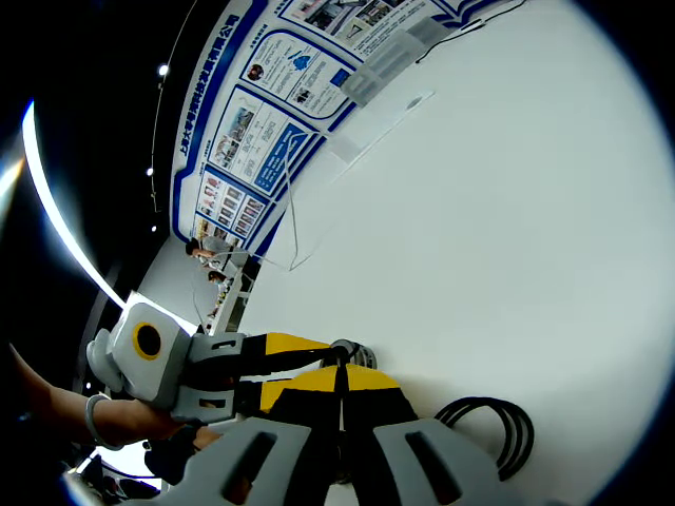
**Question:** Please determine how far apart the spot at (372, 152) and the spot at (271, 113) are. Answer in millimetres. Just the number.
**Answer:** 2056

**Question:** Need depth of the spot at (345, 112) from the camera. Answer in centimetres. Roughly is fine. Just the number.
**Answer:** 176

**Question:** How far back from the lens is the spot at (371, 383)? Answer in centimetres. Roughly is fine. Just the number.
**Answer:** 9

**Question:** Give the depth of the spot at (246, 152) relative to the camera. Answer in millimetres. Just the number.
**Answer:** 2172

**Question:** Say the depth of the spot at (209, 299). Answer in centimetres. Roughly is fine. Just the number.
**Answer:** 374

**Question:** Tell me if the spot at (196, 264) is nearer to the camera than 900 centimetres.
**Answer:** Yes

